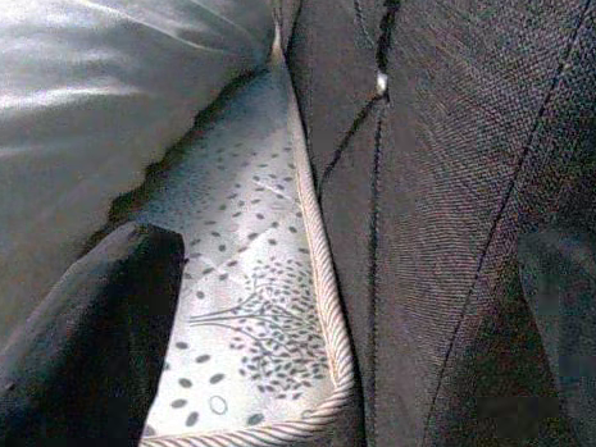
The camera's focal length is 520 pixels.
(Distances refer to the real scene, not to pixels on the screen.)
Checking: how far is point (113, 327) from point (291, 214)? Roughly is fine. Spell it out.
Thirty-three centimetres.
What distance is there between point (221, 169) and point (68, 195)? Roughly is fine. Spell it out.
Sixteen centimetres.
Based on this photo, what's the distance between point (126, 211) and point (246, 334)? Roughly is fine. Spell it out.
Fourteen centimetres.
